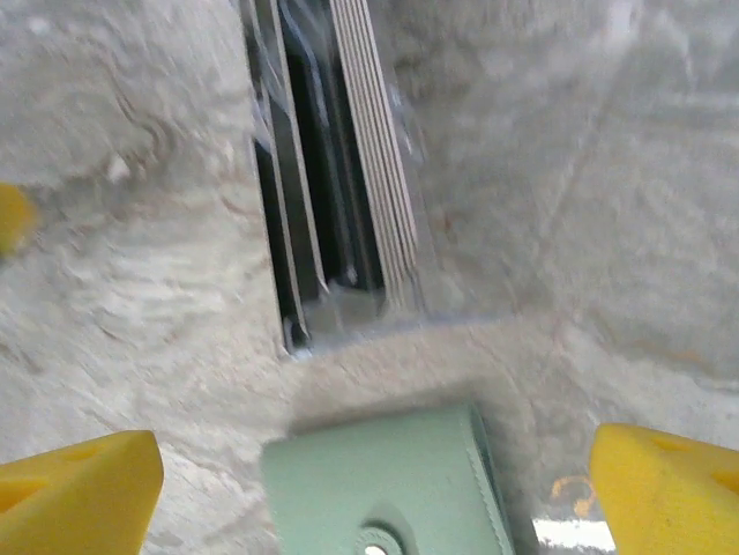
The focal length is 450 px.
Based on the wrist camera, what up or down move of the end effector aligns it with the card holder at [387, 486]? Reply in plain English. Answer: In the wrist camera image, the vertical offset of the card holder at [387, 486] from the gripper's pointing line is 0.078 m down.
Along the gripper's forward direction, how far do the fingertips have left to the card holder at [387, 486]? Reply in plain English. Answer: Ignoring sideways offset, the card holder at [387, 486] is ahead of the fingertips along the tool axis by 0.056 m.
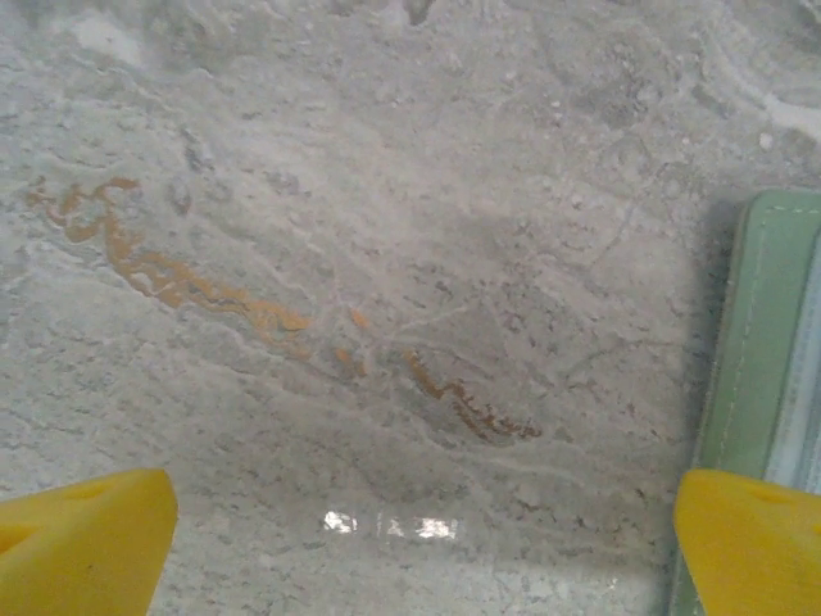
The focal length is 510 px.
Based on the wrist camera, what up or down move of the end effector aligns it with the holder at [770, 335]? Reply in plain English. Answer: In the wrist camera image, the vertical offset of the holder at [770, 335] from the gripper's pointing line is 0.028 m up.
Along the gripper's forward direction, how far do the fingertips have left to the holder at [770, 335]? Reply in plain English. Answer: Ignoring sideways offset, the holder at [770, 335] is ahead of the fingertips along the tool axis by 0.012 m.
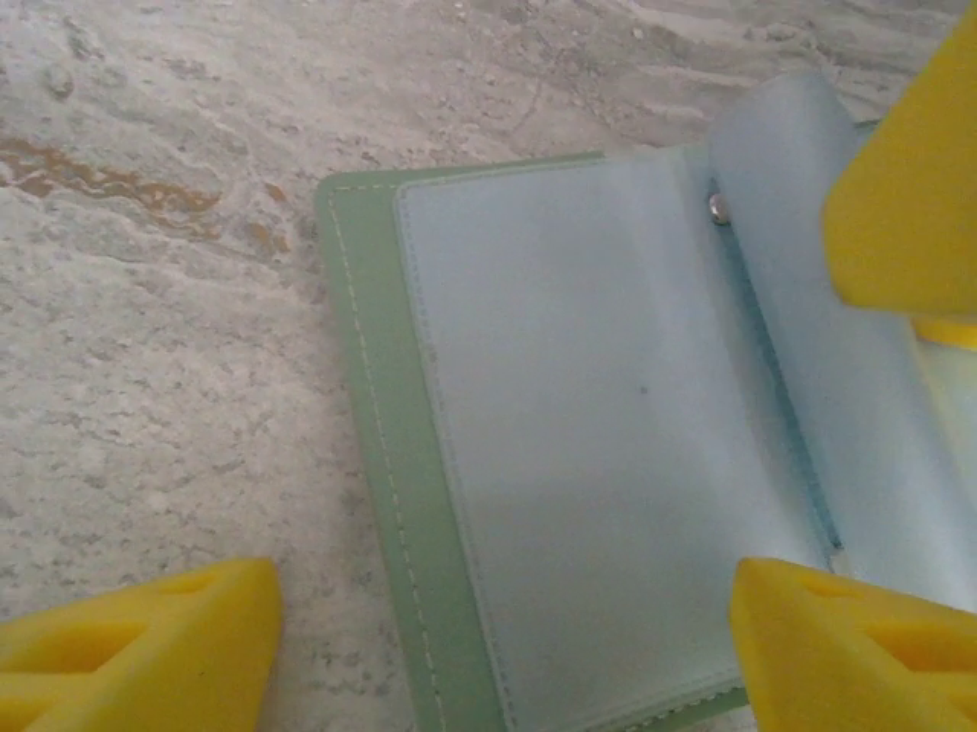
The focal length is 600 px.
Based on the wrist camera, what up or down move of the end effector aligns it with the card holder at [611, 458]? Reply in plain English. Answer: In the wrist camera image, the vertical offset of the card holder at [611, 458] from the gripper's pointing line is 0.012 m up.
Along the gripper's forward direction, how far do the fingertips have left to the small snap stud at [715, 205]? Reply in plain English. Answer: Ignoring sideways offset, the small snap stud at [715, 205] is ahead of the fingertips along the tool axis by 0.048 m.
